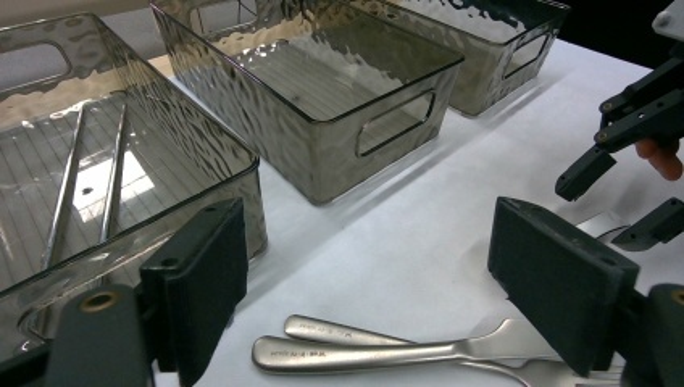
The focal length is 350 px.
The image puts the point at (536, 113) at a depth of 36.4cm.
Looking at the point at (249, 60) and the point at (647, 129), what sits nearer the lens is the point at (647, 129).
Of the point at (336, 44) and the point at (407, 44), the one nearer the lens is the point at (407, 44).
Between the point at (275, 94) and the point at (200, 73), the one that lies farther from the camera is the point at (200, 73).
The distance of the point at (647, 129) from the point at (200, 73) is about 33.9cm.
